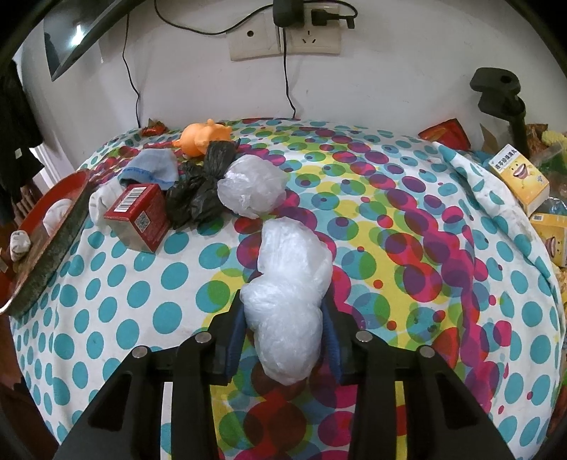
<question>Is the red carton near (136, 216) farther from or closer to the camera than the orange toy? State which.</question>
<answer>closer</answer>
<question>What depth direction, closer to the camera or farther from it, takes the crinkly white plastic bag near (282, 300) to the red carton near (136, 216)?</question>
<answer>farther</answer>
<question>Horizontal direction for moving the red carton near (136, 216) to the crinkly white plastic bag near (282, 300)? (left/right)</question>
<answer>right</answer>
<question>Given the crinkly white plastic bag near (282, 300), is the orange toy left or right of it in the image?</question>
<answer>left</answer>
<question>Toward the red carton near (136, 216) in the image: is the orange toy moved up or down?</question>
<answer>down</answer>
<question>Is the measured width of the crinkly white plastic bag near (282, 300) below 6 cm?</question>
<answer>yes</answer>
